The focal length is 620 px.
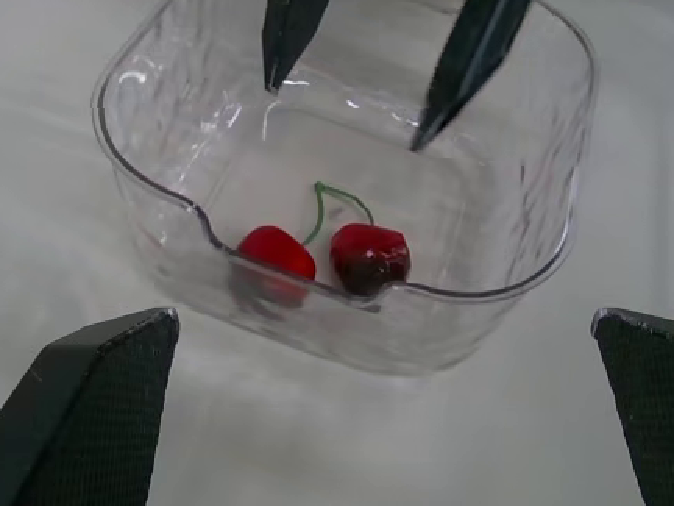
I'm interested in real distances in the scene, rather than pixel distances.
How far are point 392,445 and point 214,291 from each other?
0.278 ft

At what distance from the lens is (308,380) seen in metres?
0.221

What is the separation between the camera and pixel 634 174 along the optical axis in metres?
0.310

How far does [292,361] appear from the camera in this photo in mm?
225

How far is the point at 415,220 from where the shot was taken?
27.1 centimetres

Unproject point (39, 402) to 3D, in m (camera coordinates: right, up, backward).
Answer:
(-0.032, -0.016, -0.064)

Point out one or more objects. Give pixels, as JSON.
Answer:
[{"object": "clear bowl", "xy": [470, 327]}]

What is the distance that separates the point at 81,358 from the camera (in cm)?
7.1

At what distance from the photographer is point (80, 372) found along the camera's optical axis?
0.225ft

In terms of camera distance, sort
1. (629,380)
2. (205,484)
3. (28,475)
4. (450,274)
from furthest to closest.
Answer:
1. (450,274)
2. (205,484)
3. (629,380)
4. (28,475)

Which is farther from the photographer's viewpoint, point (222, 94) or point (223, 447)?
point (222, 94)

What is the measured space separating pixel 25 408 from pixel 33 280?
7.09 inches

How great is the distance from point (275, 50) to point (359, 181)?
8.5cm

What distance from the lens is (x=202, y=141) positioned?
0.269 meters

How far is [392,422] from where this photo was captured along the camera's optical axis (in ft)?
0.715

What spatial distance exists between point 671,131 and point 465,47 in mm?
210

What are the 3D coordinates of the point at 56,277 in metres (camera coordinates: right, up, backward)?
(-0.105, -0.009, -0.227)

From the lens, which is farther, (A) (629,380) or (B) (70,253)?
(B) (70,253)
